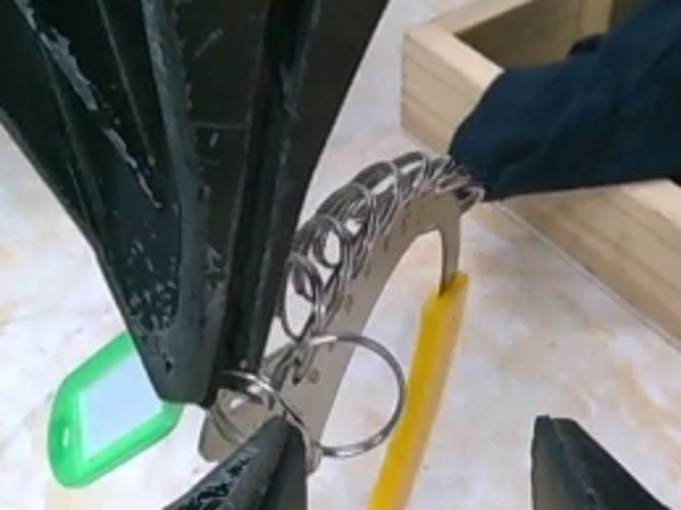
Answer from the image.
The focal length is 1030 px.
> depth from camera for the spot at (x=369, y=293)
18.1 cm.
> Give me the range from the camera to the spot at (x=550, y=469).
12.5 cm.
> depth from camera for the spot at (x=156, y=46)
11.8 cm.
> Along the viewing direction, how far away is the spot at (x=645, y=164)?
35.3 cm.
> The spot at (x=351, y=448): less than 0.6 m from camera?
Yes.
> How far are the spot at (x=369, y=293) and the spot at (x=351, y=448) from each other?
13.9 cm.
